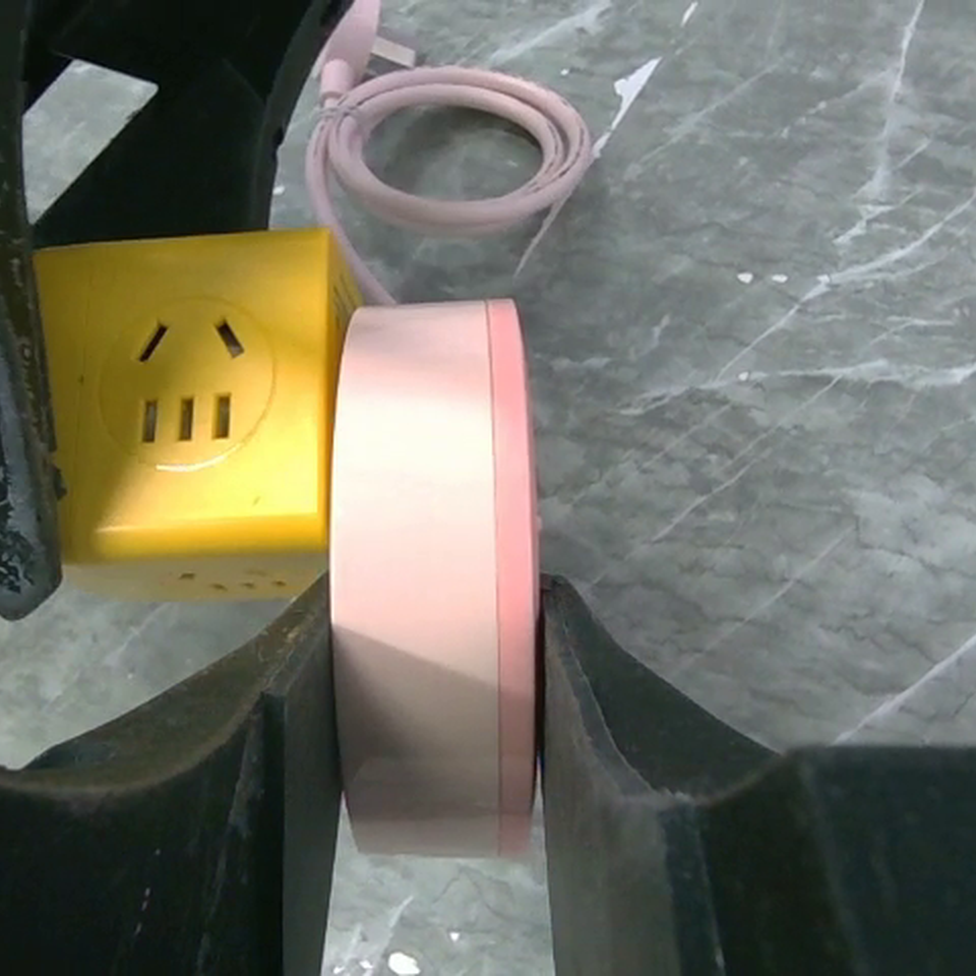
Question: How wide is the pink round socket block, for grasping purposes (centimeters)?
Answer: 3.0 centimetres.

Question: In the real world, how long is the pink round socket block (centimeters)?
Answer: 9.1 centimetres.

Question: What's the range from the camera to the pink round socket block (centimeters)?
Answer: 13.4 centimetres.

